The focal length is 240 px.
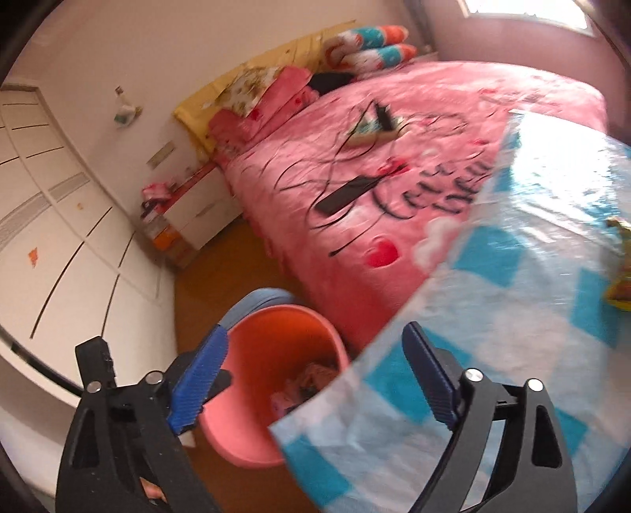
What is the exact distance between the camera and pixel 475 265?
0.16 meters

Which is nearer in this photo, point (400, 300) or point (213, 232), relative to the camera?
point (400, 300)

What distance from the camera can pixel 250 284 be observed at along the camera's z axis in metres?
1.25

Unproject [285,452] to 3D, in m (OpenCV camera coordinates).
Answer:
(-0.023, 0.136, 0.133)

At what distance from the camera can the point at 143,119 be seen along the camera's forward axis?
126.5 cm

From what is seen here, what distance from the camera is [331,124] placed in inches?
35.38

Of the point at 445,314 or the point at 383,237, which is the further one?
the point at 383,237

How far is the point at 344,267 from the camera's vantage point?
0.35 meters

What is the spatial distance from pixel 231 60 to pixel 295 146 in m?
1.37

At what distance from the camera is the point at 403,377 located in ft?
0.46

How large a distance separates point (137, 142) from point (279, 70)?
47.64 inches

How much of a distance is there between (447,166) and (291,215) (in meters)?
0.35

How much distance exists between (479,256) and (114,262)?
1.68 metres

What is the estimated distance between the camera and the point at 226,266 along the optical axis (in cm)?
146.7

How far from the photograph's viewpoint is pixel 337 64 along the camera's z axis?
1.49 meters

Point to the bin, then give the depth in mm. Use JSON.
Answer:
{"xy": [276, 316], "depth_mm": 328}

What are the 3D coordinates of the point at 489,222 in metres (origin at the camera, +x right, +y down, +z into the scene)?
(0.157, -0.035, 0.180)

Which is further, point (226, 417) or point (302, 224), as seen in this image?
point (302, 224)
